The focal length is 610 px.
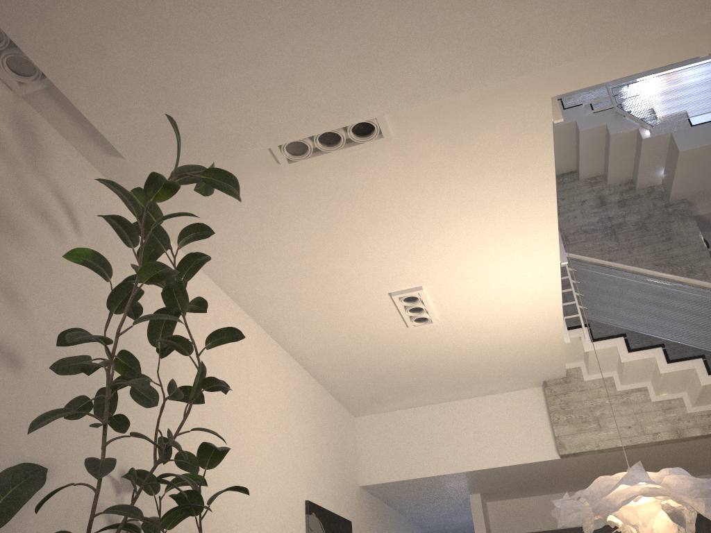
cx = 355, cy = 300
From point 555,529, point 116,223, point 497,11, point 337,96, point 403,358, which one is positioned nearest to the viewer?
point 116,223

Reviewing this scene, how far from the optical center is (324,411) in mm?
6427

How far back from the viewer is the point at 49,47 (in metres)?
2.64

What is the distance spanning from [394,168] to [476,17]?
1121 mm

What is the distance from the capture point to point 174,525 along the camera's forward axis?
3.11 m

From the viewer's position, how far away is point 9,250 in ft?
8.96

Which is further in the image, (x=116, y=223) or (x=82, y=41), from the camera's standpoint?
(x=82, y=41)

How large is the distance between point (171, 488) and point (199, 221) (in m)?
1.65

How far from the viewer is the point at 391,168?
3.62 m

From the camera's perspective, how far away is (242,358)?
4.79m

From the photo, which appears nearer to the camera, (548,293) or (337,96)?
(337,96)

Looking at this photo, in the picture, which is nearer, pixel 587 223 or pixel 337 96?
pixel 337 96

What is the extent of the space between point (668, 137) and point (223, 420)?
5.63 meters

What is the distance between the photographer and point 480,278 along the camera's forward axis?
479cm

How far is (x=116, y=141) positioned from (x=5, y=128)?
49cm

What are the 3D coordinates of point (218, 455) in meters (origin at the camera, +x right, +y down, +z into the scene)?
(-0.62, 0.71, 2.80)

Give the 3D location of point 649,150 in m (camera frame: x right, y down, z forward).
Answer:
(3.30, -1.68, 6.91)

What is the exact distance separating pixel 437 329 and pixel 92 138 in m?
3.29

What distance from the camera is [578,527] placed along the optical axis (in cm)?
787

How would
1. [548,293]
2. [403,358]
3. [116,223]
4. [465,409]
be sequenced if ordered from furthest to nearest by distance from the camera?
1. [465,409]
2. [403,358]
3. [548,293]
4. [116,223]

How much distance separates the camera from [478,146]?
3.51m

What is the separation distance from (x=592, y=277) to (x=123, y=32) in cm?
502

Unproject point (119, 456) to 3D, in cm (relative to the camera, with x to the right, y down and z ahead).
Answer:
(-121, 80, 316)
